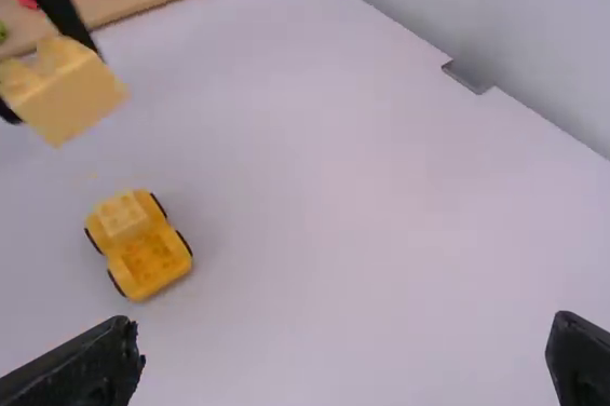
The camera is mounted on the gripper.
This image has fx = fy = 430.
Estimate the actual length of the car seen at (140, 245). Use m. Looks like 0.087 m.
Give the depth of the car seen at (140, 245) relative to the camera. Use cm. The car seen at (140, 245) sits about 34.2 cm away.
